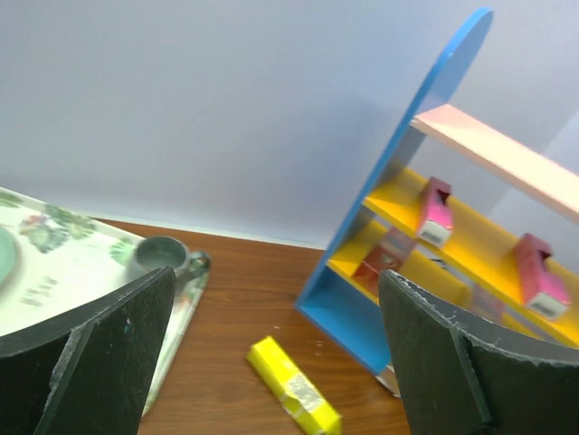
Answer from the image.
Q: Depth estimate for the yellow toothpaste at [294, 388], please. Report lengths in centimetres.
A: 51.2 centimetres
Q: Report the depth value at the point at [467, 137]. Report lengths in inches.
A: 17.8 inches
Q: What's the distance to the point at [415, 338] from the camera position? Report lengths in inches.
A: 4.2 inches
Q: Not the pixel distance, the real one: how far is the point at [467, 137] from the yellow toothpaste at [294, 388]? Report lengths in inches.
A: 16.6 inches
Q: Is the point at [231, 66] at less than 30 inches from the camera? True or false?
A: true
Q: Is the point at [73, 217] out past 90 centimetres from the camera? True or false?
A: false
